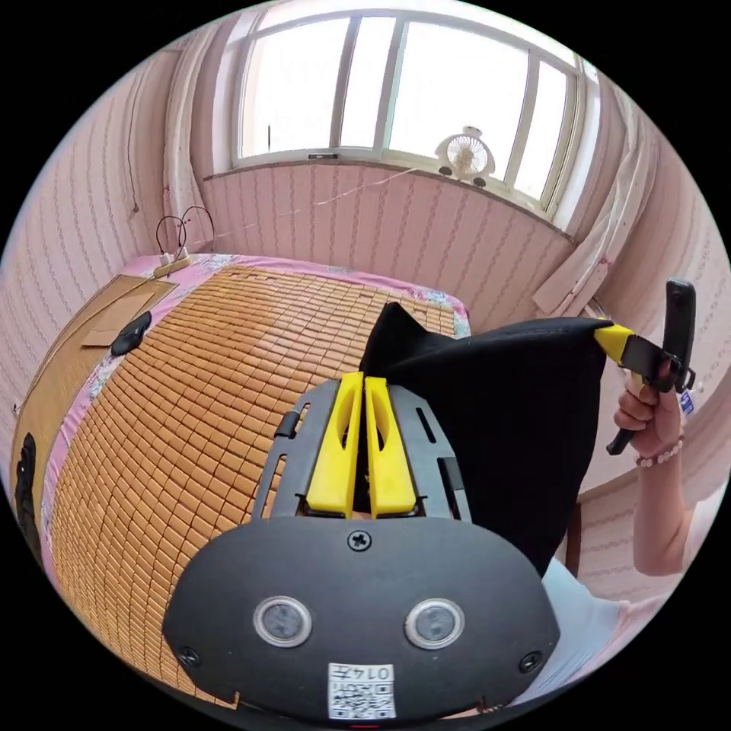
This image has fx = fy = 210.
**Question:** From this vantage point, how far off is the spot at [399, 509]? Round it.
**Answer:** ~6 cm

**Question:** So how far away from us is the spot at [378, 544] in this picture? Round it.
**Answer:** ~4 cm

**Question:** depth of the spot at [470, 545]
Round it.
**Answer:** ~4 cm

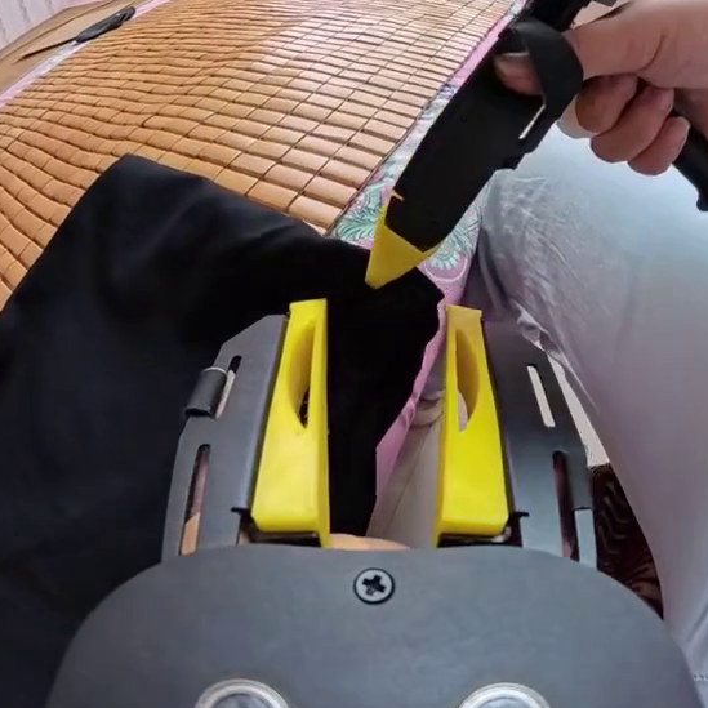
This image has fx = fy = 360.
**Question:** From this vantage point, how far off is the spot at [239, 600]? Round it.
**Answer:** ~5 cm

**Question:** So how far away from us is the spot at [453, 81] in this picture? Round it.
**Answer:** ~38 cm

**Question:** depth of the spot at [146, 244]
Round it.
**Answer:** ~25 cm

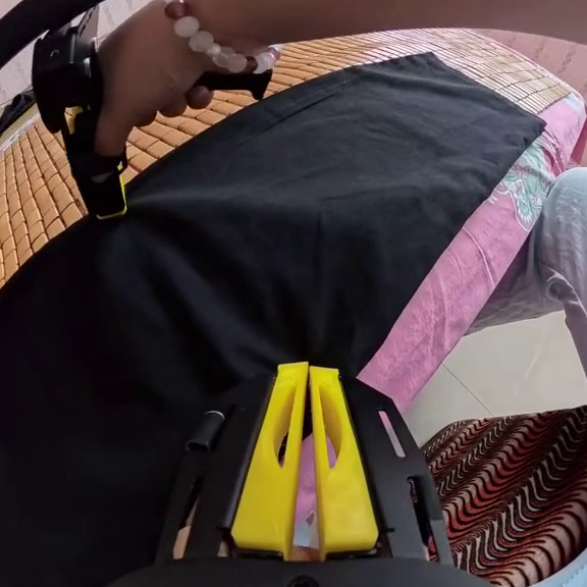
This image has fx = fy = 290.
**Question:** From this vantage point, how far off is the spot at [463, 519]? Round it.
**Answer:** ~26 cm

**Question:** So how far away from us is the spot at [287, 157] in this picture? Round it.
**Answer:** ~27 cm

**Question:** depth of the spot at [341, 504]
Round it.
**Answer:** ~6 cm

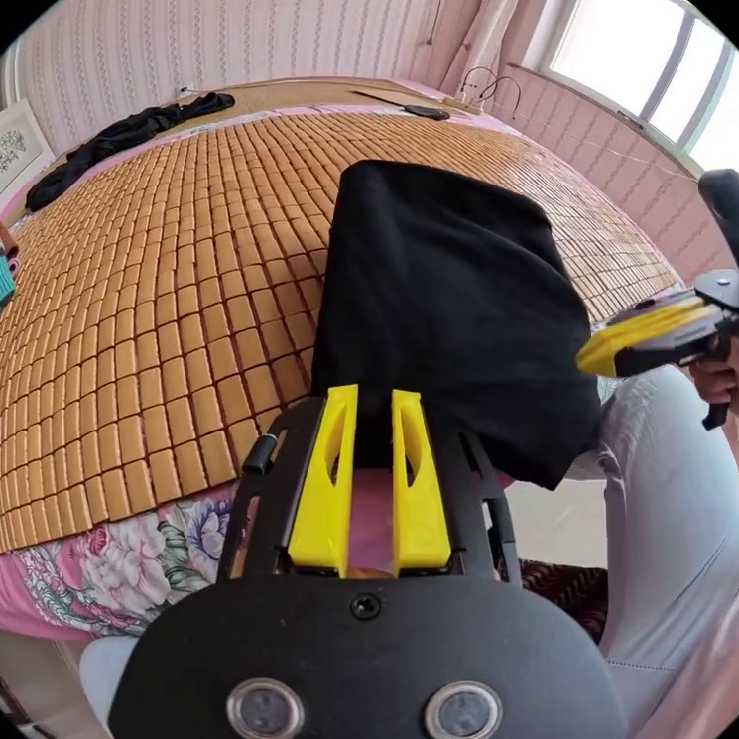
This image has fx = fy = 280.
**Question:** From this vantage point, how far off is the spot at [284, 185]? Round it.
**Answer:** ~41 cm

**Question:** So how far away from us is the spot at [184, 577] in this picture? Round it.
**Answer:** ~16 cm

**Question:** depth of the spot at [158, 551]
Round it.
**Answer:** ~16 cm

